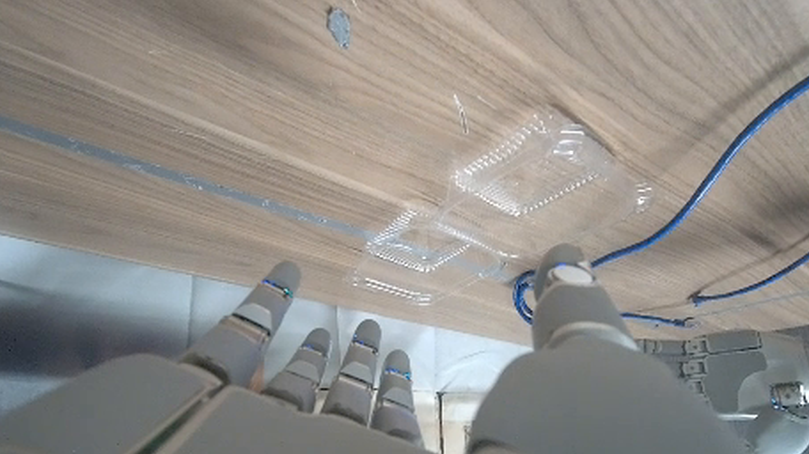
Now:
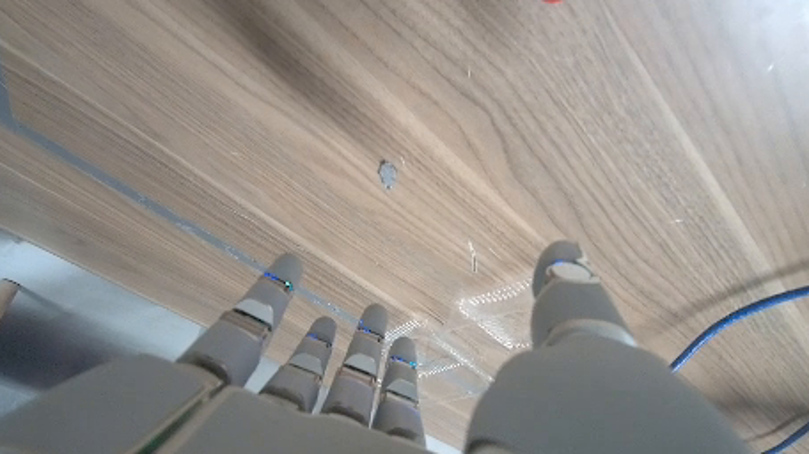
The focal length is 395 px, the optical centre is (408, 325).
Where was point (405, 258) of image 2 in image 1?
[384, 137]
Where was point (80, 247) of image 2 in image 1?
[36, 221]
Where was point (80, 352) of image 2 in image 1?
[80, 329]
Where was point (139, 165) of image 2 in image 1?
[52, 101]
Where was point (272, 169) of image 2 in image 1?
[202, 60]
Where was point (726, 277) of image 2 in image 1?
[766, 56]
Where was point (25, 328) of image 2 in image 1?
[16, 320]
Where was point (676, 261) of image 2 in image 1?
[705, 51]
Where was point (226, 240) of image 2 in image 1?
[182, 170]
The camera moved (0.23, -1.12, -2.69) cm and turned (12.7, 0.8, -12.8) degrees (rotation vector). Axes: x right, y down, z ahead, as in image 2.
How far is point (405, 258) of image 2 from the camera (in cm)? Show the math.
Same point in image 1: (384, 137)
Lens distortion: small, but non-square pixels can throw off triangulation
Depth by eye ≈ 37.6 cm
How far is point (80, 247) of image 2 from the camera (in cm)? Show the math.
Same point in image 1: (36, 221)
Lens distortion: small, but non-square pixels can throw off triangulation
Depth by eye ≈ 51.5 cm
